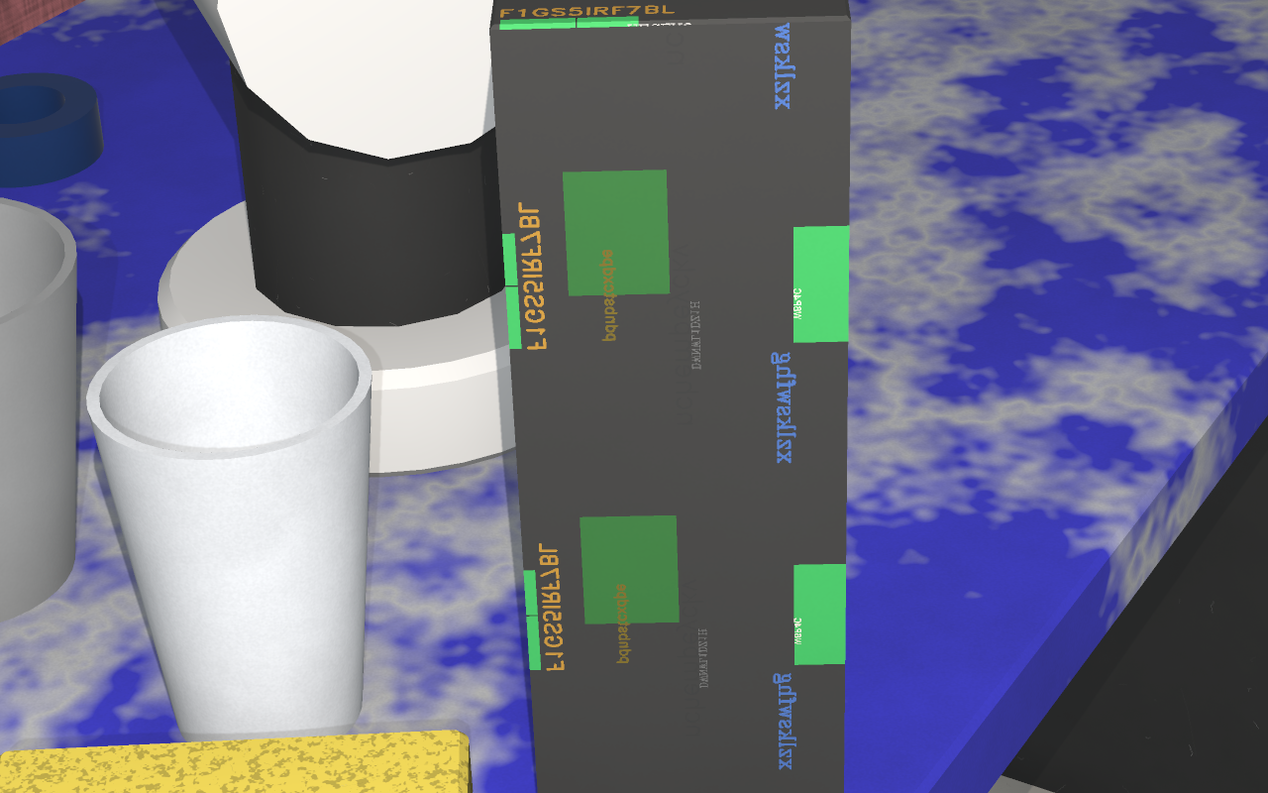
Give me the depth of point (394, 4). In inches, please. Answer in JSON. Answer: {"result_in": 28.3}
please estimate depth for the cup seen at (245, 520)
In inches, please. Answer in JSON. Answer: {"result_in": 24.6}
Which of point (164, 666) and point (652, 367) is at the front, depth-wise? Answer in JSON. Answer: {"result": "point (652, 367)"}
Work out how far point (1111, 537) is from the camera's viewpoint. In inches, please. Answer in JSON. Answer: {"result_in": 29.3}
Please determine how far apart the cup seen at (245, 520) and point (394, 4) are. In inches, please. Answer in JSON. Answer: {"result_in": 6.4}
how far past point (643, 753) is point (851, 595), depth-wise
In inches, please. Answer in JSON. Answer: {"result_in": 3.8}
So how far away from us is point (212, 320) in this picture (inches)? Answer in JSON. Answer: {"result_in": 26.4}
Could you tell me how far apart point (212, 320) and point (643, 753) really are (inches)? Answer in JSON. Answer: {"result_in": 5.9}
